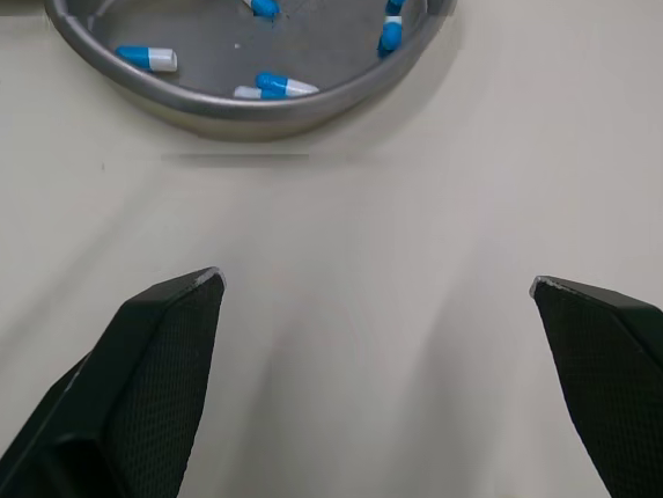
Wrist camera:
Prompt: Find the distance between pixel (218, 176) and the camera. (in m)
Response: about 0.150 m

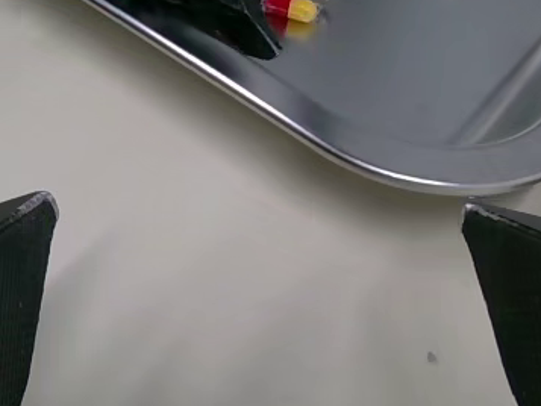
Prompt: Find the distance between pixel (44, 153) and the camera. (in m)
Response: about 0.159 m

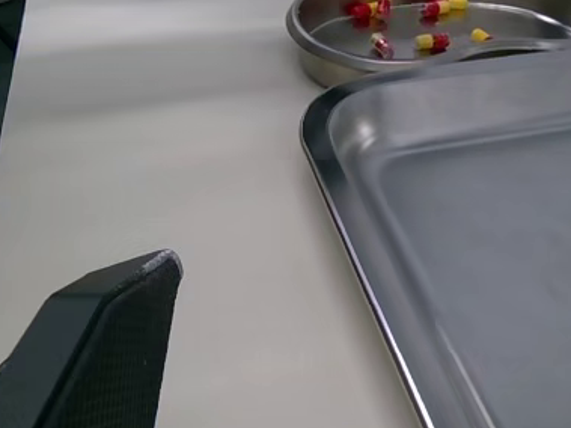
Prompt: Find the distance between pixel (189, 201) and the camera. (in m)
Response: about 0.235 m

